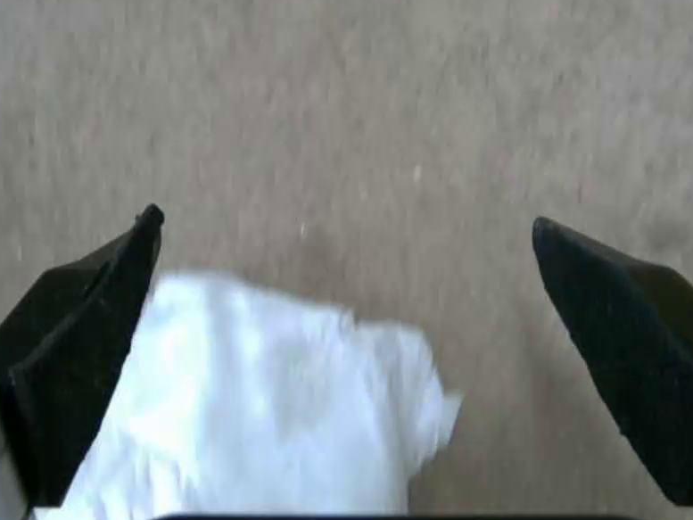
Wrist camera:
Distance of point column 108, row 306 from the lens? Answer in cm.
Answer: 8.9
what is distance of point column 530, row 208 to the camera
Answer in cm.
Answer: 18.8
What's the depth to point column 56, row 429? Answer in cm.
Answer: 7.4
If you stretched a string from point column 108, row 306 straight to point column 122, row 221, how long would it be? Answer in cm.
Answer: 12.4
How far is point column 53, row 387 from where the picture was taken? Answer in cm.
Answer: 7.3
Find the difference in distance from the camera, point column 122, row 221 versus point column 86, row 275. Answer in cm.
Answer: 11.1
how far away is point column 573, row 215 from the camera in this shot
Answer in cm.
Answer: 18.8
